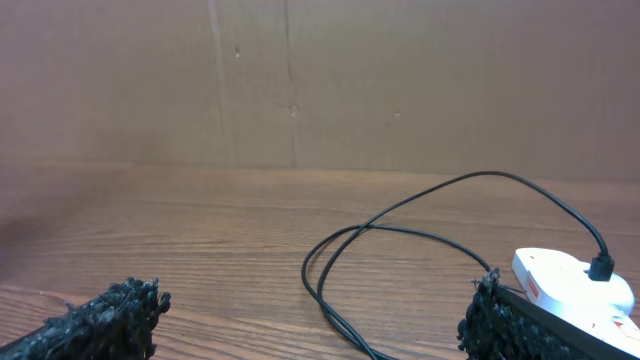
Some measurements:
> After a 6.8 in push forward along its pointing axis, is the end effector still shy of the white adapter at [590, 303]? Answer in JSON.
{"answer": false}
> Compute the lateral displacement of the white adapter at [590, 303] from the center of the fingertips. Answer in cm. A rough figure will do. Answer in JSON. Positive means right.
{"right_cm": 21}
